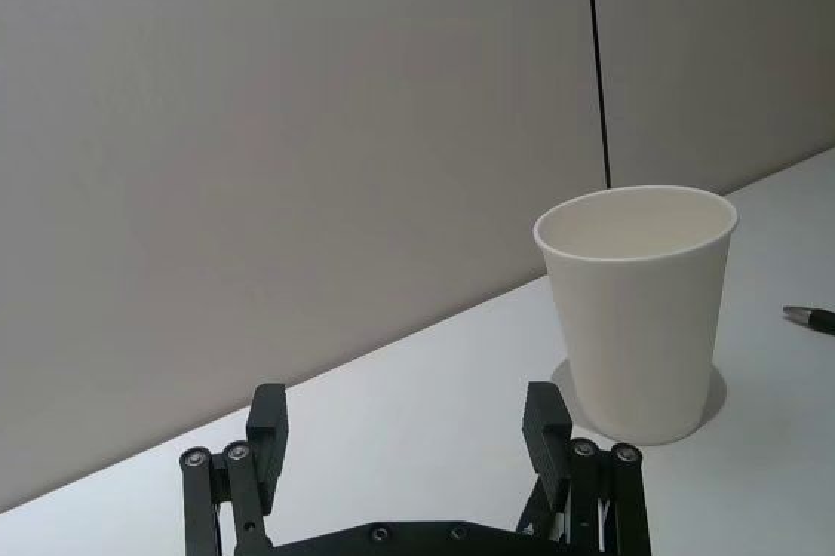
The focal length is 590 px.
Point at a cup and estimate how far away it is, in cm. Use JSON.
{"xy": [639, 346], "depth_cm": 26.1}
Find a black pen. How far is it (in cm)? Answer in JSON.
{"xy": [823, 322], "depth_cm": 33.7}
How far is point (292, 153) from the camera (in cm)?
37.5
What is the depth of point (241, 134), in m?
0.358
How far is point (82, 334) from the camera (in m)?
0.356
